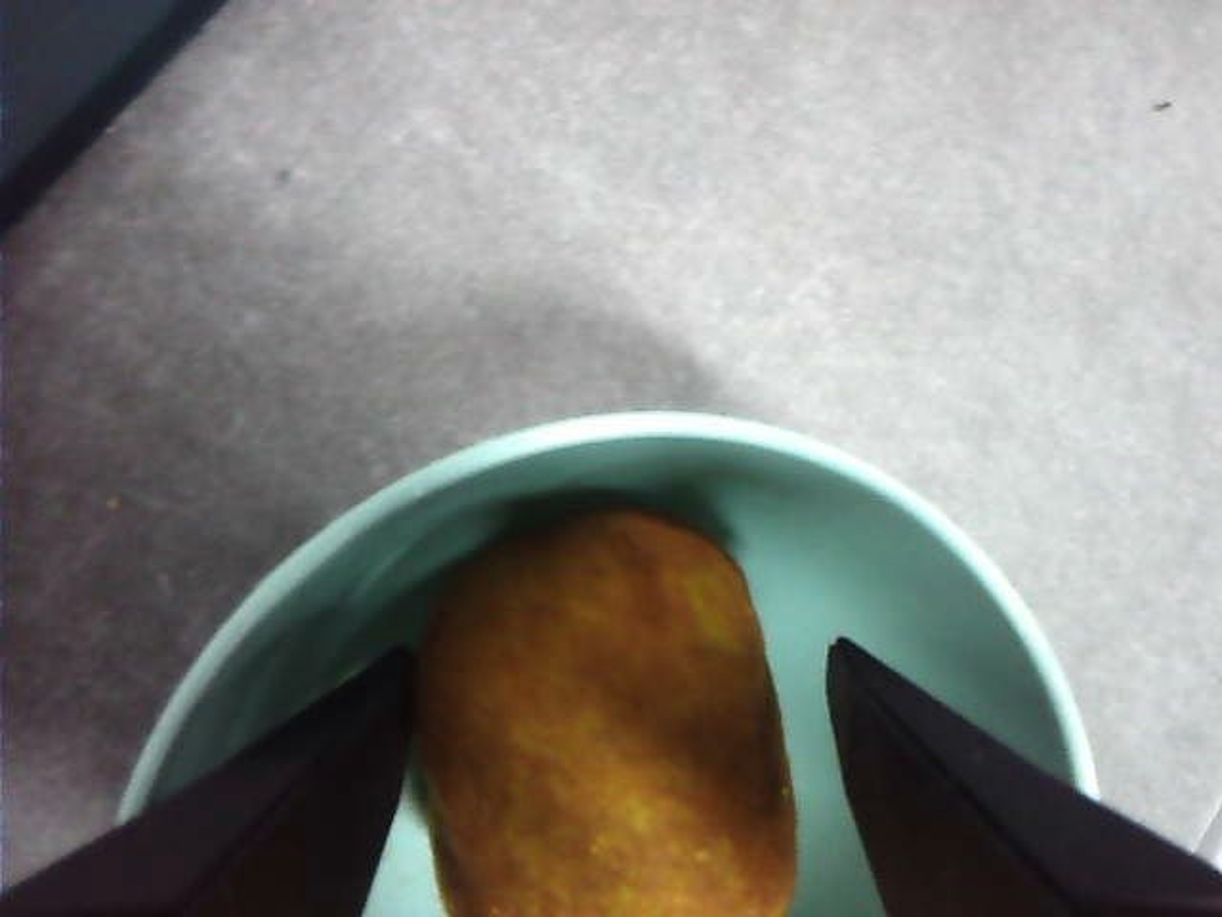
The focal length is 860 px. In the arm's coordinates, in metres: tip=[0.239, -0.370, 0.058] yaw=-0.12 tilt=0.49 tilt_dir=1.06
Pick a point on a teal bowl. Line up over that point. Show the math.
Teal bowl: at (842, 553)
Where the gripper would land: (632, 667)
Offset right in the image ≈ 0.032 m
Offset up in the image ≈ 0.016 m
Image right, in the arm's axes = (cos(yaw), sin(yaw)) = (cos(-0.12), sin(-0.12)) = (0.993, -0.120)
Image up, in the arm's axes = (-sin(yaw), cos(yaw)) = (0.120, 0.993)
Move = offset right × image right + offset up × image up = 0.032 × (0.993, -0.120) + 0.016 × (0.120, 0.993) = (0.034, 0.012) m
New position = tip + move = (0.239, -0.370) + (0.034, 0.012) = (0.273, -0.358) m
Distance to move = √(0.034² + 0.012²) = 0.036 m
Lined up to begin with (within 0.02 m)? 0.036 ≥ 0.02, so no
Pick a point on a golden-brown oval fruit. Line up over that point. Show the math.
Golden-brown oval fruit: at (600, 717)
Where the gripper would land: (632, 667)
Offset right in the image ≈ -0.008 m
Offset up in the image ≈ -0.003 m
Image right, in the arm's axes = (cos(yaw), sin(yaw)) = (cos(-0.12), sin(-0.12)) = (0.993, -0.120)
Image up, in the arm's axes = (-sin(yaw), cos(yaw)) = (0.120, 0.993)
Move = offset right × image right + offset up × image up = -0.008 × (0.993, -0.120) + (-0.003) × (0.120, 0.993) = (-0.008, -0.002) m
New position = tip + move = (0.239, -0.370) + (-0.008, -0.002) = (0.231, -0.372) m
Distance to move = √((-0.008)² + (-0.002)²) = 0.008 m
Lined up to begin with (within 0.02 m)? 0.008 < 0.02, so yes
